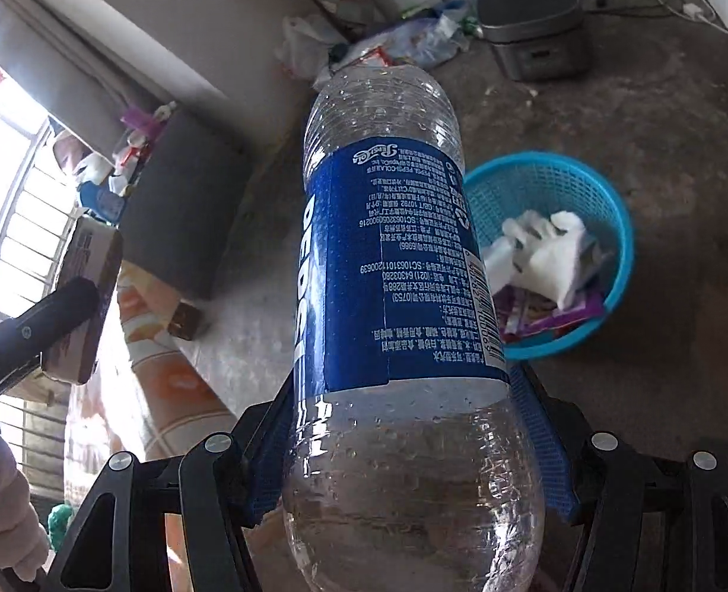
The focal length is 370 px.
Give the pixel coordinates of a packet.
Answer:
(87, 254)

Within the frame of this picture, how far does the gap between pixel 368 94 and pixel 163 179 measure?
1.17m

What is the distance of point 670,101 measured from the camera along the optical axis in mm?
464

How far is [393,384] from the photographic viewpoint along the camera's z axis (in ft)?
0.26

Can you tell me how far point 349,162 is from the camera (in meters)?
0.10

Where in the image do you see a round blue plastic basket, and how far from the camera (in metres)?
[622,246], 0.299 metres

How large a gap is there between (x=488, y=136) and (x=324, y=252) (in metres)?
0.75

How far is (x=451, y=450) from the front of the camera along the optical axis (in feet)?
0.23

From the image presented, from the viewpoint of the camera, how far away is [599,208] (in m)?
0.36

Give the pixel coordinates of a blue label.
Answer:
(400, 270)

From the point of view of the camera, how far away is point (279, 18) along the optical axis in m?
1.07

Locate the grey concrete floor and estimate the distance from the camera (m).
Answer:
[702,139], 0.410 m

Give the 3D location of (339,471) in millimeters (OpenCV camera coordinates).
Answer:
(-6, 37, 71)

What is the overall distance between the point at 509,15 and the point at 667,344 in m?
0.69

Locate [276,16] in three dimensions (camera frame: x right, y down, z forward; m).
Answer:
(-0.379, -1.045, 1.063)

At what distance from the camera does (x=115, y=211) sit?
3.034ft

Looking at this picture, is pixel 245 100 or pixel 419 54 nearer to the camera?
pixel 419 54

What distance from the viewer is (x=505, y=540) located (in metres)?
0.06

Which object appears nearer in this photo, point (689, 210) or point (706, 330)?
point (706, 330)

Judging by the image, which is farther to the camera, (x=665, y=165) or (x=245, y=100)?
(x=245, y=100)

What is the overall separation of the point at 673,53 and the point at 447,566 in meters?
1.02
